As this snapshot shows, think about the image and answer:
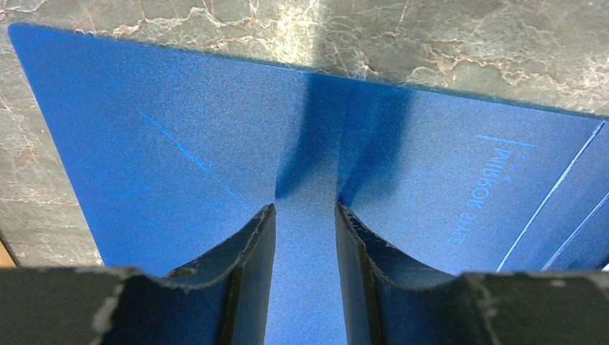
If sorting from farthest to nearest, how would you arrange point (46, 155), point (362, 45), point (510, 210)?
point (46, 155) > point (510, 210) > point (362, 45)

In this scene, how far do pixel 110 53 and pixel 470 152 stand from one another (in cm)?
15.3

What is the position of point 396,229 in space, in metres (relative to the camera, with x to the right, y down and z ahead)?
(0.042, 0.027, 0.152)

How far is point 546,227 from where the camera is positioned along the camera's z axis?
136mm

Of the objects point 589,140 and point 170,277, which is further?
point 589,140

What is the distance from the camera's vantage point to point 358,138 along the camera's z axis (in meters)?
0.130

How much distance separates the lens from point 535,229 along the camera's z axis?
0.453 ft

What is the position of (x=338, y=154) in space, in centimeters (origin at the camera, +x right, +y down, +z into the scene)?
(1.3, -0.8, 13.6)

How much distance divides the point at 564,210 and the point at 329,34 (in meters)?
0.121

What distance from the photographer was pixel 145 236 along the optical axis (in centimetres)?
19.2

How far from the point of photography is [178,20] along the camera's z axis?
117mm

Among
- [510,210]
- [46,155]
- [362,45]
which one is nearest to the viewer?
[362,45]

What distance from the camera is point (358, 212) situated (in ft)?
0.496

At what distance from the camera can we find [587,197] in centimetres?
12.5

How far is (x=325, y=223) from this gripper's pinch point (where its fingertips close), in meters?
0.016

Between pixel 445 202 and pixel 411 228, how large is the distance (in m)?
0.022

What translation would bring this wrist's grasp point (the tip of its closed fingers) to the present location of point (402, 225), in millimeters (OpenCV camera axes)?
(47, 7, 1)

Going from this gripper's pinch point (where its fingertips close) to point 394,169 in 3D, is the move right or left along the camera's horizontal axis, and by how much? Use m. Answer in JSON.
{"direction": "right", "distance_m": 0.039}

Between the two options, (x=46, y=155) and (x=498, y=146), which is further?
(x=46, y=155)

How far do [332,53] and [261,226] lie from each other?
0.222 ft

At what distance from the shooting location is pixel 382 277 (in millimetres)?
67

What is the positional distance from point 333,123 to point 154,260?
0.156m

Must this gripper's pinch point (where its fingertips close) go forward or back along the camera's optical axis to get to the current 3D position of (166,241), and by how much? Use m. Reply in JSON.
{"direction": "forward", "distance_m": 0.042}

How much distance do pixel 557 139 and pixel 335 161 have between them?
8.4 cm

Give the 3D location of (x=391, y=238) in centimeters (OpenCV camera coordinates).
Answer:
(4.1, 3.3, 15.6)

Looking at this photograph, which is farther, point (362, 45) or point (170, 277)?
point (362, 45)

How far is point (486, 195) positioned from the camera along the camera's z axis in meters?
0.133
